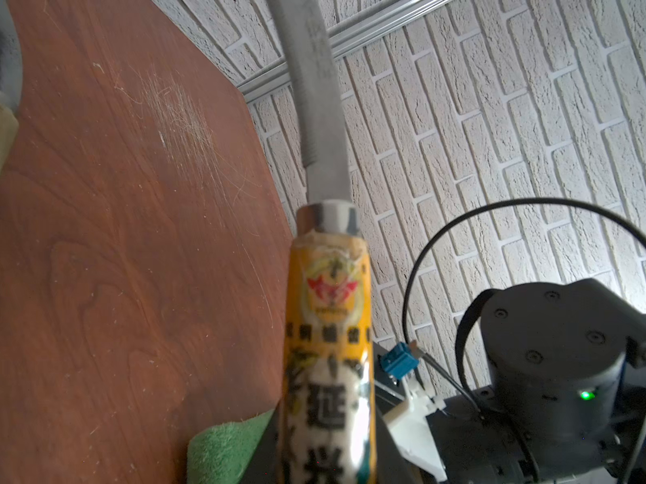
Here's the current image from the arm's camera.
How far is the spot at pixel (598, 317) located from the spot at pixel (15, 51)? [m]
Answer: ~0.350 m
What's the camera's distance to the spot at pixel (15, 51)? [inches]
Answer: ~6.5 in
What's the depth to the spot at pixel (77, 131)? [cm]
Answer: ~19.2 cm
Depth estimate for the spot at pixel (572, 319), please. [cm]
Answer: ~13.7 cm
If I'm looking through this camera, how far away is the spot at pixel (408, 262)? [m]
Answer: ~0.617 m
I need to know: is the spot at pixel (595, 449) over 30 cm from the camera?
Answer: no
